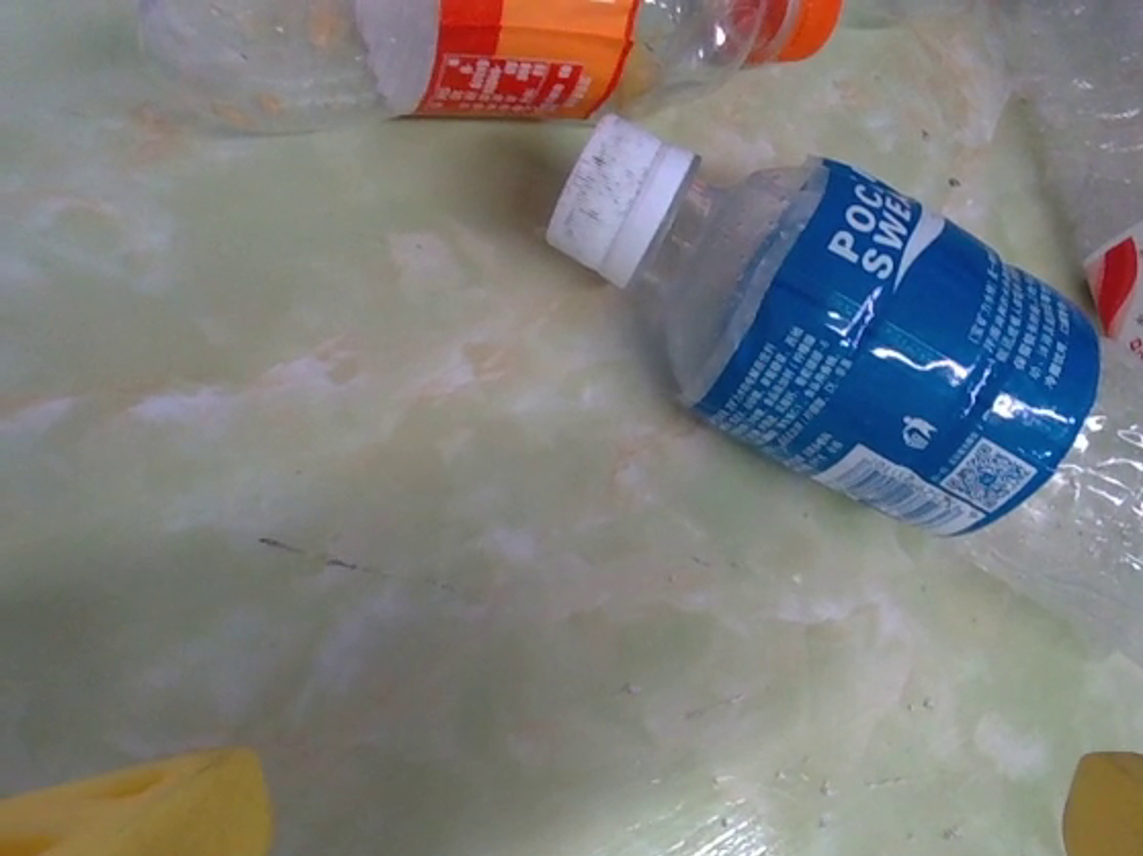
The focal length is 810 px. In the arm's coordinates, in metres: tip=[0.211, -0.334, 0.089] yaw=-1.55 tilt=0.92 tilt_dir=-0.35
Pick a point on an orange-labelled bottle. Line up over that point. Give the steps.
Orange-labelled bottle: at (513, 46)
Spot straight below the gripper: (504, 748)
Gap right in the picture: about -0.019 m
Gap up in the picture: about 0.126 m
Picture right, in the arm's axes = (cos(yaw), sin(yaw)) = (cos(-1.55), sin(-1.55)) = (0.021, -1.000)
Picture up, in the arm's axes = (-sin(yaw), cos(yaw)) = (1.000, 0.021)
Move = gap right * picture right + gap up * picture up = -0.019 * (0.021, -1.000) + 0.126 * (1.000, 0.021) = (0.126, 0.022) m
Goal = tip + move = (0.211, -0.334) + (0.126, 0.022) = (0.337, -0.312) m
Length of the move = sqrt(0.126^2 + 0.022^2) = 0.128 m
Lined up before the move (within 0.02 m)? 0.128 >= 0.02, so no
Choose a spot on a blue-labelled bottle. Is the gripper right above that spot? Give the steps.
Blue-labelled bottle: at (881, 338)
Spot straight below the gripper: (504, 748)
Gap right in the picture: about 0.052 m
Gap up in the picture: about 0.074 m
Picture right, in the arm's axes = (cos(yaw), sin(yaw)) = (cos(-1.55), sin(-1.55)) = (0.021, -1.000)
Picture up, in the arm's axes = (-sin(yaw), cos(yaw)) = (1.000, 0.021)
Move = gap right * picture right + gap up * picture up = 0.052 * (0.021, -1.000) + 0.074 * (1.000, 0.021) = (0.075, -0.050) m
Goal = tip + move = (0.211, -0.334) + (0.075, -0.050) = (0.286, -0.384) m
Length of the move = sqrt(0.075^2 + (-0.050)^2) = 0.090 m
Lined up (within 0.02 m)? 0.090 >= 0.02, so no
